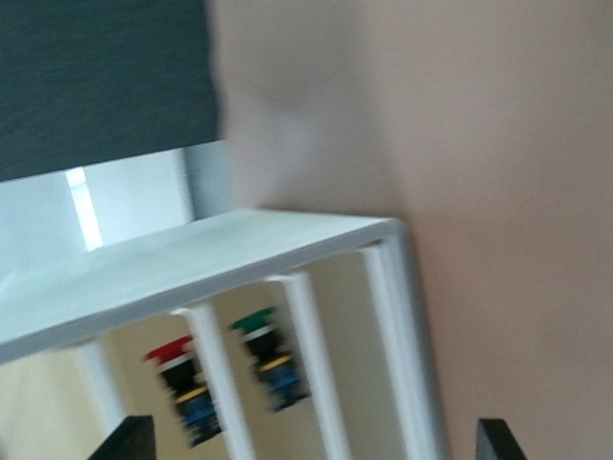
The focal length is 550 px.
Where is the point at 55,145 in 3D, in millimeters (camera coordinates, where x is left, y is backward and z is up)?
(1127, -2556, 379)

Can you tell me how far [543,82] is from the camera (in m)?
0.256

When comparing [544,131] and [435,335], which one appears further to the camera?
[435,335]

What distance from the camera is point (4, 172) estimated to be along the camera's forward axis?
2511 millimetres

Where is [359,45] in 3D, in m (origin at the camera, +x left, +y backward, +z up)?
(-0.039, -0.400, 0.135)

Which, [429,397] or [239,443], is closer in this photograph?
[239,443]

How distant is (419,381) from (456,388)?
3.0 centimetres

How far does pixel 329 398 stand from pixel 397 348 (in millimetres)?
64

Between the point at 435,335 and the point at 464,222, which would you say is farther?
the point at 435,335

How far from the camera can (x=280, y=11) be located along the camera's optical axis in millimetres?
508

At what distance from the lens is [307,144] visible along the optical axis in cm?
52.7

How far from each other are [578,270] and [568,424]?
96 mm

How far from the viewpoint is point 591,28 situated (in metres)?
0.226

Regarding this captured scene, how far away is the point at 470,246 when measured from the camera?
338mm

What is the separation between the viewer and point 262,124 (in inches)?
24.49

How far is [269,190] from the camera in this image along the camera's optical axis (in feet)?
2.164

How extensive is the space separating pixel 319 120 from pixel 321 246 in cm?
16.3

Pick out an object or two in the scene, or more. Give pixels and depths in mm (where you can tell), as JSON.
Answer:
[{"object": "cabinet", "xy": [198, 259]}, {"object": "red-capped button", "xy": [182, 387], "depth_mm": 405}]
